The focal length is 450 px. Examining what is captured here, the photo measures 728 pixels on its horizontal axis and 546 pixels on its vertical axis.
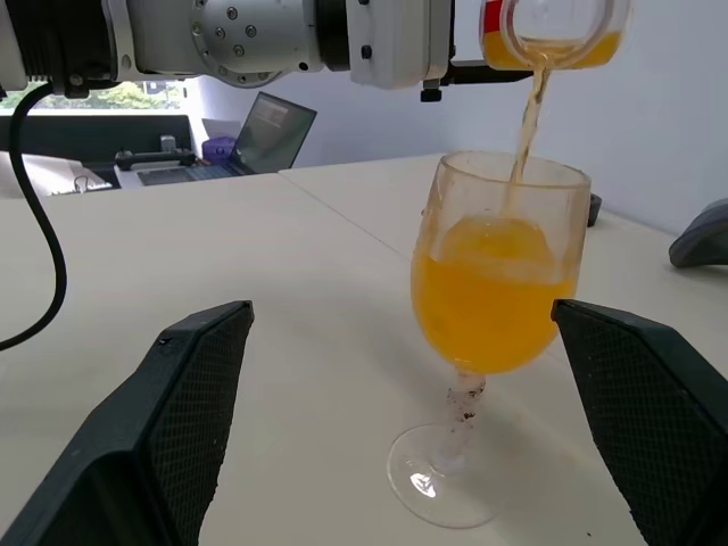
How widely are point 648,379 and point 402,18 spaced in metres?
0.16

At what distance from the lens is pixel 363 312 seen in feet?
1.26

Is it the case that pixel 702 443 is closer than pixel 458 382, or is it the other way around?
pixel 702 443

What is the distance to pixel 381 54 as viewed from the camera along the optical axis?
0.19 meters

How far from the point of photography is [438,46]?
0.19m

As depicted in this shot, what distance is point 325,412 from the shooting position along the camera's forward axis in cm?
28.3

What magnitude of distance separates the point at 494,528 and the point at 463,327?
0.12 meters

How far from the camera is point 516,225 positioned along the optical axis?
17.0cm

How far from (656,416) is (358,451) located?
8.36 inches

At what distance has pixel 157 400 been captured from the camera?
0.06 meters

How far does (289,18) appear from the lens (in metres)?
0.22

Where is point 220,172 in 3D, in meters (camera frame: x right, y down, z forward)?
(-0.309, -0.222, 0.976)

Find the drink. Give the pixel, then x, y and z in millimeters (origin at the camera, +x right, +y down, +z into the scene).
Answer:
[490, 302], at (50, 11, 175)

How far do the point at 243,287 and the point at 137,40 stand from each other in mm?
225

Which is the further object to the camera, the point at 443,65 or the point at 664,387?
the point at 443,65

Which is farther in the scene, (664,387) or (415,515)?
(415,515)

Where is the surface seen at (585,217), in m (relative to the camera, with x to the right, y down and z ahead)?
(0.089, -0.023, 0.179)

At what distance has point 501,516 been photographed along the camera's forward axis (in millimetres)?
231
